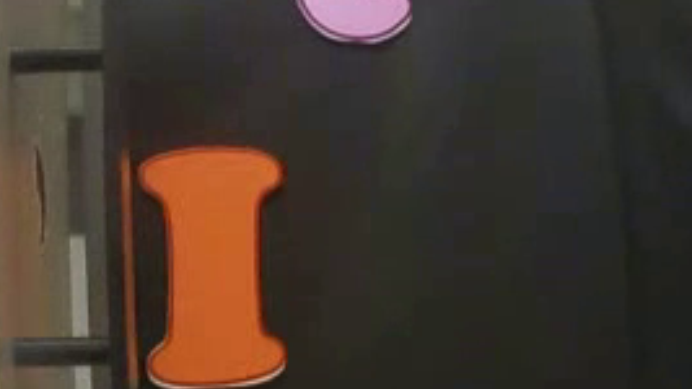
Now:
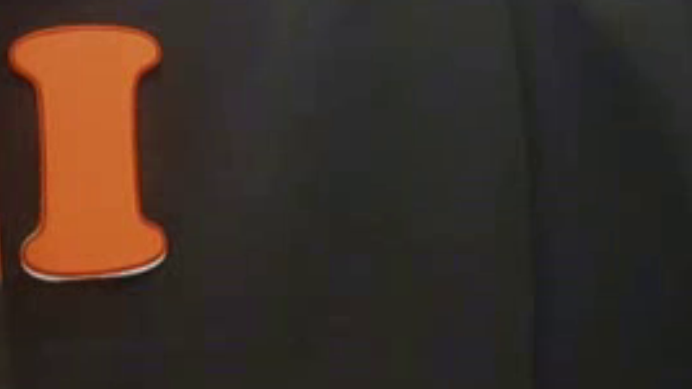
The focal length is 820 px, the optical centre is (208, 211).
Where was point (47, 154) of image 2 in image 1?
[175, 271]
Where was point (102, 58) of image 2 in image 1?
[227, 179]
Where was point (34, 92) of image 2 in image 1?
[163, 212]
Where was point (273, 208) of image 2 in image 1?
[390, 318]
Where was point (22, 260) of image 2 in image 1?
[149, 371]
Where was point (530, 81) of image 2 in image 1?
[630, 188]
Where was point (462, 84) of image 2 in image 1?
[567, 194]
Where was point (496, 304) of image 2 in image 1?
out of view
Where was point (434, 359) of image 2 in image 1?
out of view
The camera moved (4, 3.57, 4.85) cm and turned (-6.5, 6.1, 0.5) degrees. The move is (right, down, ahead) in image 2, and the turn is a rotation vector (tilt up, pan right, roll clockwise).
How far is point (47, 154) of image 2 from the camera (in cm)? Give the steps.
Match in image 1: (175, 271)
Lens distortion: too large to triangulate
Estimated depth ≈ 85.2 cm
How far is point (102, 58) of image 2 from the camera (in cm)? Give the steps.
Match in image 1: (227, 179)
Lens distortion: too large to triangulate
Estimated depth ≈ 86.6 cm
